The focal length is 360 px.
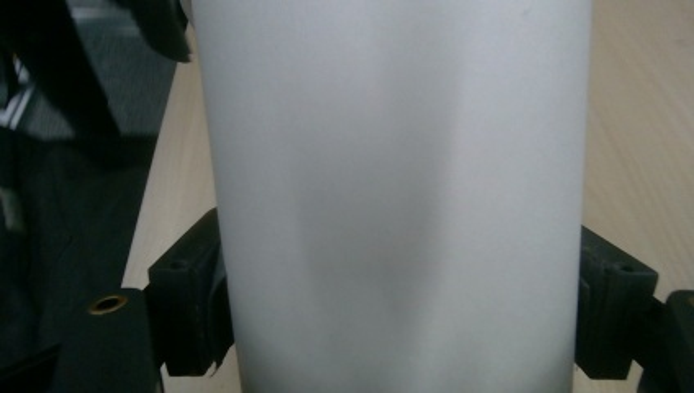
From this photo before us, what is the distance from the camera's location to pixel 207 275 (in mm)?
68

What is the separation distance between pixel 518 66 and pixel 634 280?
0.154 ft

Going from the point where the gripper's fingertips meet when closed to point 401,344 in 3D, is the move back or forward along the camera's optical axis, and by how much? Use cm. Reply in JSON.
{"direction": "back", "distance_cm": 5.4}

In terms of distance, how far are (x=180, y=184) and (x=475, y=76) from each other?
19.1 centimetres

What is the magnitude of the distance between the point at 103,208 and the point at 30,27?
18.1cm

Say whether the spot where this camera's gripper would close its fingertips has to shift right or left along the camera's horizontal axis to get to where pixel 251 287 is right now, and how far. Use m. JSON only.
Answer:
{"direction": "left", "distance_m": 0.026}

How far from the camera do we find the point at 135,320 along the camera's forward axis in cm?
5.9

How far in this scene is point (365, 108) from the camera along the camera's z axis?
5.0 centimetres

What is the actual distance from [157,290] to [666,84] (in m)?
0.35

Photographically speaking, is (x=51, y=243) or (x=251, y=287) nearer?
(x=251, y=287)

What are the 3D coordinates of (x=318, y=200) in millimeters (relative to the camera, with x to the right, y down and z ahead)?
(-4, 0, 53)

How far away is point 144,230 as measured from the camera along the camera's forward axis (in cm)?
19.1

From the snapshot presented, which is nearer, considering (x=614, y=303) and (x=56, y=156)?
(x=614, y=303)

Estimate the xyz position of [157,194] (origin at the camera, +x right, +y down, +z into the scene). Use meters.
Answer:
(-0.106, -0.002, 0.200)

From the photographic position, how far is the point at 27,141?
309 millimetres

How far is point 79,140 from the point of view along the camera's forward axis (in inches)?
14.97

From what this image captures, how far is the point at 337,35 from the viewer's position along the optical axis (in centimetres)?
4.8

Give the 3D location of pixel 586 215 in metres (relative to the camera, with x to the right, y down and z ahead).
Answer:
(0.143, 0.011, 0.209)

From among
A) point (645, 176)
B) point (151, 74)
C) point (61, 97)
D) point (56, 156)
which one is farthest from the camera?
point (151, 74)

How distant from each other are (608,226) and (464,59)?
8.35 inches

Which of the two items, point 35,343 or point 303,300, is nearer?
point 303,300

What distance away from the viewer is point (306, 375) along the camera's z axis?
62mm

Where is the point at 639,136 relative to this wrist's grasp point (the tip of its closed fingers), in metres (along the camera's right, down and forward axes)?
(0.189, -0.049, 0.125)

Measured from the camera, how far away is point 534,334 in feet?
0.20

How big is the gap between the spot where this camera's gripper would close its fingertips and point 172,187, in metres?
0.14

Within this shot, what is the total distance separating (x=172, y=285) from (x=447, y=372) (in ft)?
0.17

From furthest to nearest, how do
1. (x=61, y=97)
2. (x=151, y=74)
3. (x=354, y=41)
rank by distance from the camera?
(x=151, y=74) → (x=61, y=97) → (x=354, y=41)
